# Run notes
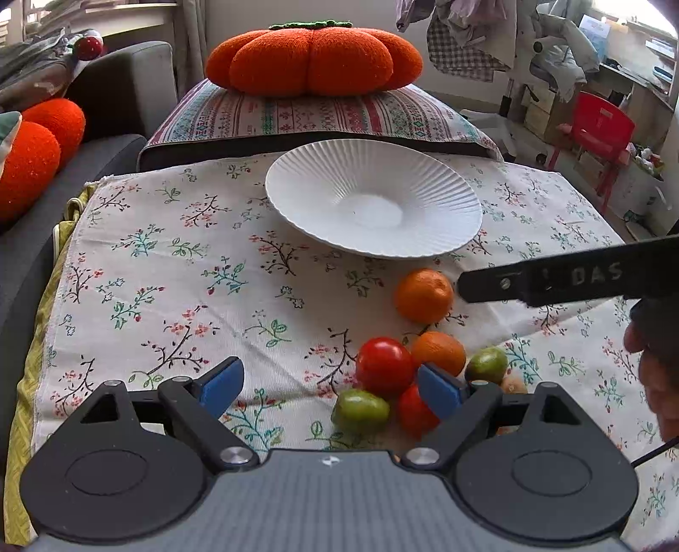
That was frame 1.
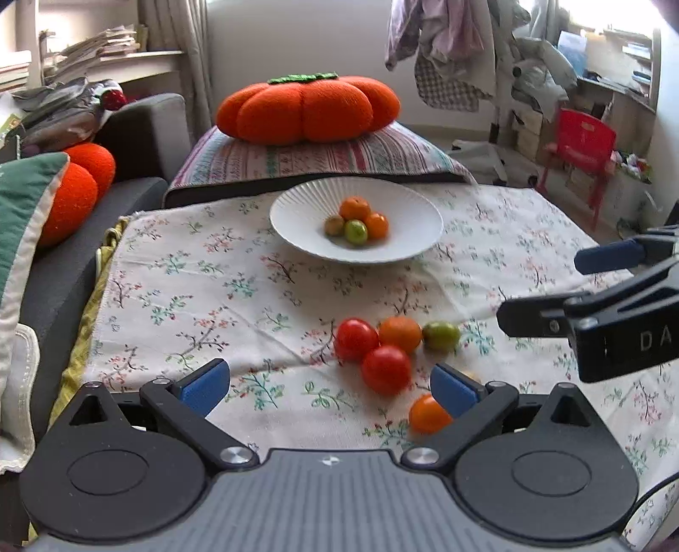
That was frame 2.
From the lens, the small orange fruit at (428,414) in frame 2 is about 8.1 inches away.
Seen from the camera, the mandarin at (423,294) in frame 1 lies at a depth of 8.5 inches.
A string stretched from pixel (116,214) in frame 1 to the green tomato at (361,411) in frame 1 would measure 12.4 inches.
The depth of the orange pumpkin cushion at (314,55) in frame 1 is 13.3 inches.
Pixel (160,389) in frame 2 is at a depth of 3.4 inches.
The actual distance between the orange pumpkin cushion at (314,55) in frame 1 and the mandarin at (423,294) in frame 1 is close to 13.8 inches.
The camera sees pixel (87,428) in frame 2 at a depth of 2.3 inches.
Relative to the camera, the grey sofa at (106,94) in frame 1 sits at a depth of 14.5 inches.
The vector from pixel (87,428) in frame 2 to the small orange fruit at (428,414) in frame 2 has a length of 8.1 inches.
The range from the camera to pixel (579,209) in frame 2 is 48.5 inches.
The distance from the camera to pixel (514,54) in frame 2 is 34.8 inches.
